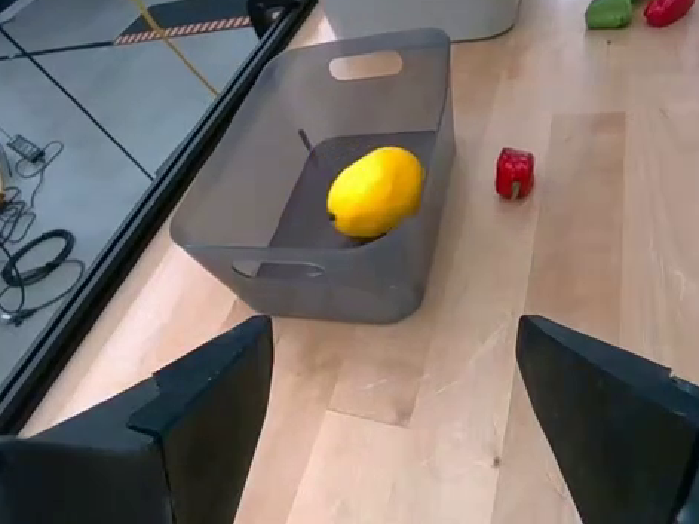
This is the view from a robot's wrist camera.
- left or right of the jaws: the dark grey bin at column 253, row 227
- left
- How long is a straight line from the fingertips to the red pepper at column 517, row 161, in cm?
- ~23.1 cm
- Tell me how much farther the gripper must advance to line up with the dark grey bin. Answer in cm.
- ~23.3 cm
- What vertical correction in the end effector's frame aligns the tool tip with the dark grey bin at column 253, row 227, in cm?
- 3.8 cm down
